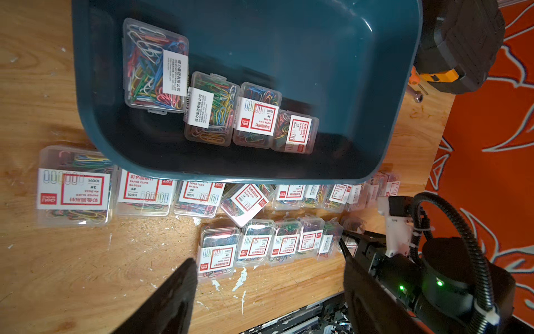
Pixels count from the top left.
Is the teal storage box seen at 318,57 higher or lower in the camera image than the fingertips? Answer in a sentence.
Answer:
In the camera image, the teal storage box seen at 318,57 appears higher than the fingertips.
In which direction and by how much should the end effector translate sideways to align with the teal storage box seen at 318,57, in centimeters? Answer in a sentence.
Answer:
Relative to the jaws, the side-to-side position of the teal storage box seen at 318,57 is 7 cm to the right.
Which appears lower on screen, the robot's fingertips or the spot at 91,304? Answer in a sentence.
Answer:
The spot at 91,304 is lower in the picture.
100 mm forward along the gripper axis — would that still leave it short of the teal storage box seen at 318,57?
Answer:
Yep.
